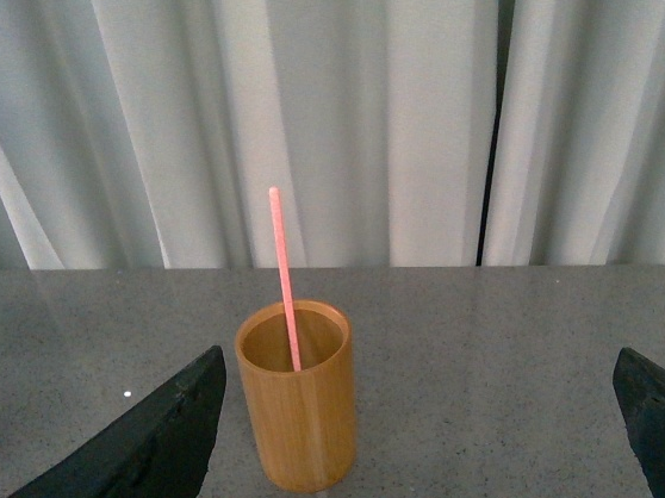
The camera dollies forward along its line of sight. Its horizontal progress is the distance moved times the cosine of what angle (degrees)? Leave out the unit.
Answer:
30
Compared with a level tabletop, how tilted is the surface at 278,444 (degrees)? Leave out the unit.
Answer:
89
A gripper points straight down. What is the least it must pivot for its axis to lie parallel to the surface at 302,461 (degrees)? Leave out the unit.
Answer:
3
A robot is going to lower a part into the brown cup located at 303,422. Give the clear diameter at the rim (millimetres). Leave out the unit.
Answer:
76
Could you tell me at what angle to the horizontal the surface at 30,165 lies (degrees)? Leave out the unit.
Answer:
86
